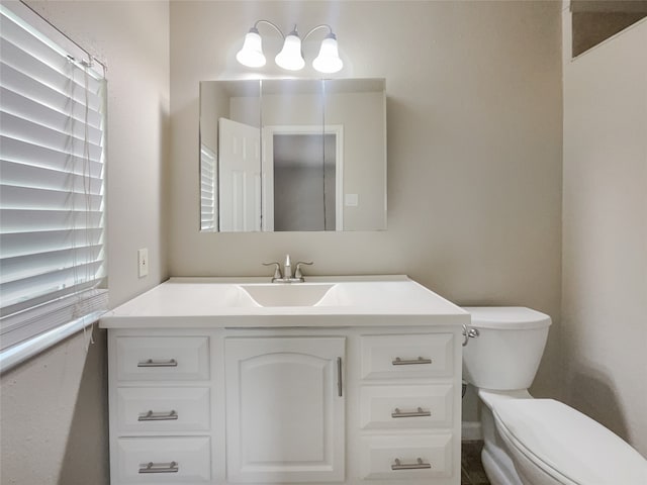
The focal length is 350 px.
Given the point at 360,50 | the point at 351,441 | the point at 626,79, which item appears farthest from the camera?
the point at 360,50

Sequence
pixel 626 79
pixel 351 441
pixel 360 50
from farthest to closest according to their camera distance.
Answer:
pixel 360 50 > pixel 626 79 > pixel 351 441

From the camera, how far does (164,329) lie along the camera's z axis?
107 cm

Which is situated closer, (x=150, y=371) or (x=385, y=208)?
(x=150, y=371)

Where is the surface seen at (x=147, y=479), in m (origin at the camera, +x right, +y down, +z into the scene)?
(-0.55, 0.74, 1.09)

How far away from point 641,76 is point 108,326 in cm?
204

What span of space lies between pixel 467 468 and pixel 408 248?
1025 mm

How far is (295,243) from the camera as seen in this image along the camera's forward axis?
5.57 ft

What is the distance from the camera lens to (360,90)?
64.7 inches

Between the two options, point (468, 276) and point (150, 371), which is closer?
point (150, 371)

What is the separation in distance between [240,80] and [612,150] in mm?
1635

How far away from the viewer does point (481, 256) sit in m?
1.72

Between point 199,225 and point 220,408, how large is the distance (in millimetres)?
887

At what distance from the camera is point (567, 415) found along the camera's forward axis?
1.18m

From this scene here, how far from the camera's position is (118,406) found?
3.52ft

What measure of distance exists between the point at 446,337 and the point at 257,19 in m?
1.64

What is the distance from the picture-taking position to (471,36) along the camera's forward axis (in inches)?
66.4

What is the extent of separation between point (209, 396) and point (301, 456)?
0.35 meters

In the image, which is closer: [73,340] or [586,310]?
[73,340]

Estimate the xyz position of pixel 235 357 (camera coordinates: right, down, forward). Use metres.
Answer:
(-0.27, 0.36, 1.08)

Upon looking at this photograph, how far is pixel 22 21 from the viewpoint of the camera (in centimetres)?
75

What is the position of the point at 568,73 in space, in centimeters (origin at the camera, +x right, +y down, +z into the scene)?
(117, -81, 167)

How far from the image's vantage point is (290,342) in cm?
109
